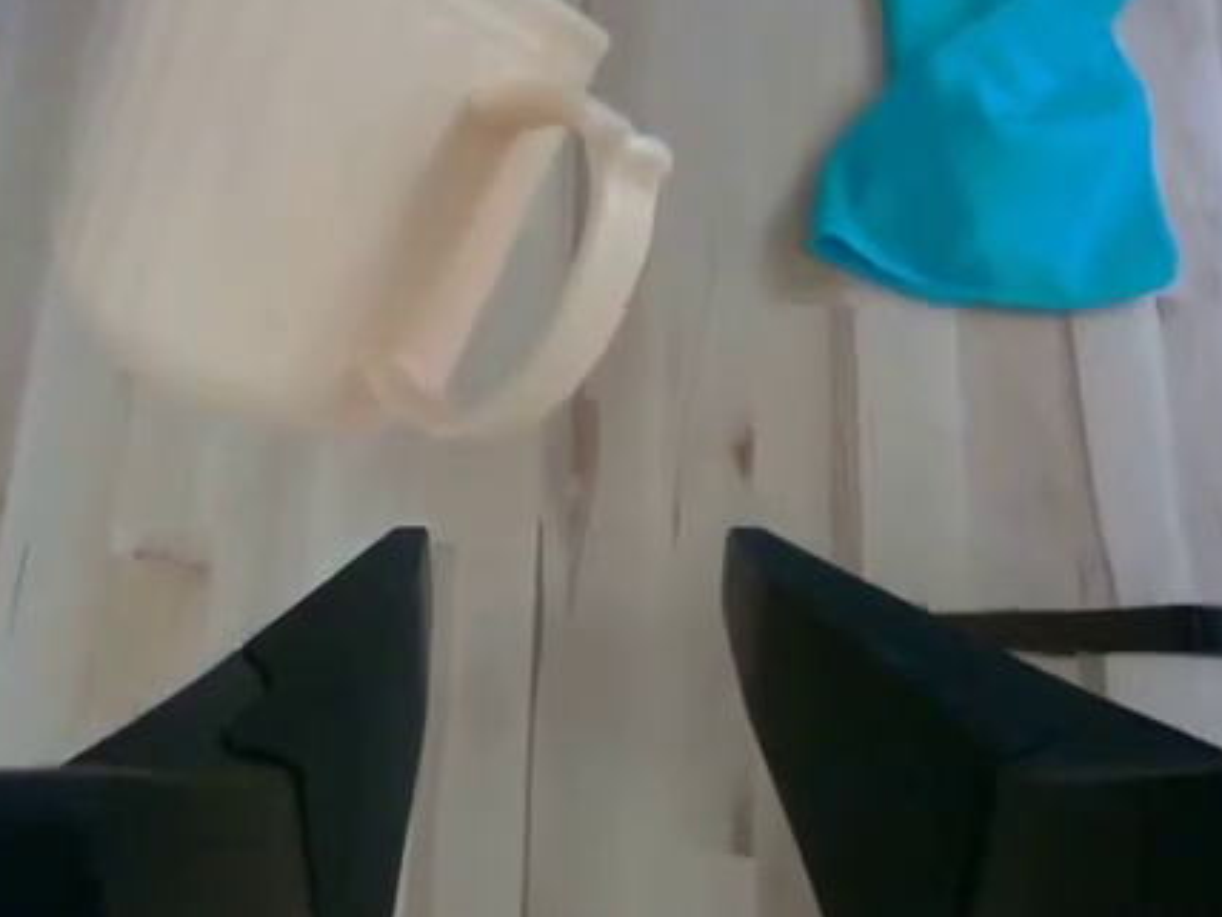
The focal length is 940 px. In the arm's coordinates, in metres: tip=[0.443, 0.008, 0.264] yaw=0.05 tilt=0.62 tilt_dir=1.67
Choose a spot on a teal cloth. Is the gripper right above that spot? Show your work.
Teal cloth: pixel (1017, 98)
Going straight down, the gripper lands at: (562, 634)
Offset right in the image ≈ 0.197 m
Offset up in the image ≈ 0.222 m
Image right, in the arm's axes = (cos(yaw), sin(yaw)) = (cos(0.05), sin(0.05)) = (0.999, 0.050)
Image up, in the arm's axes = (-sin(yaw), cos(yaw)) = (-0.050, 0.999)
Move = offset right · image right + offset up · image up = 0.197 · (0.999, 0.050) + 0.222 · (-0.050, 0.999) = (0.186, 0.232) m
New position = tip + move = (0.443, 0.008) + (0.186, 0.232) = (0.629, 0.240) m
Distance to move = √(0.186² + 0.232²) = 0.297 m
Lined up (within 0.02 m)? 0.297 ≥ 0.02, so no
